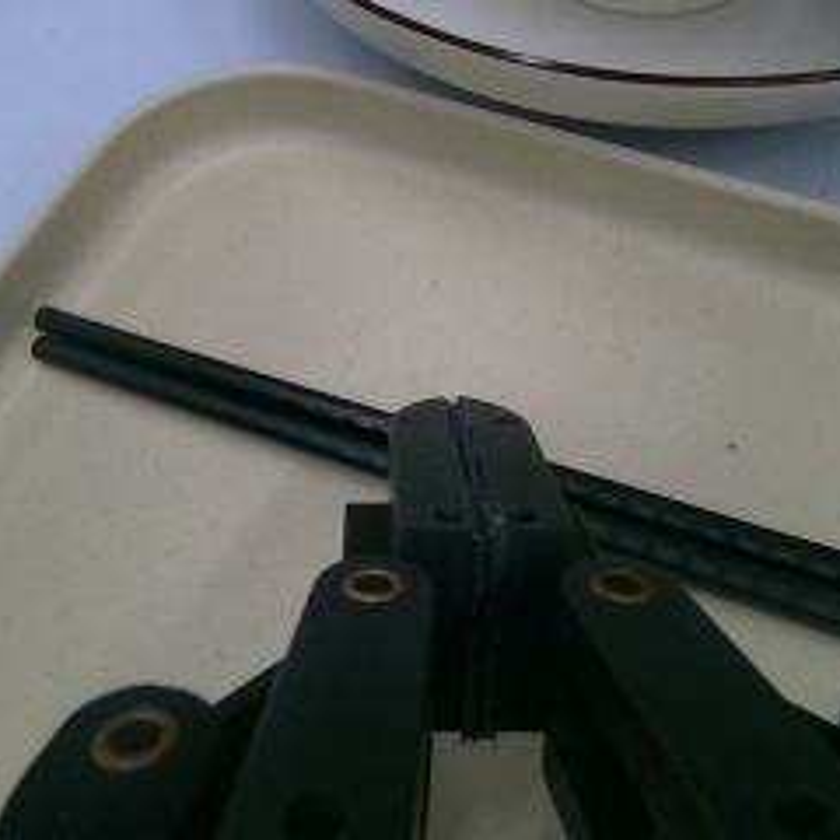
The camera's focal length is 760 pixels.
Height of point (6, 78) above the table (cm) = 0.0
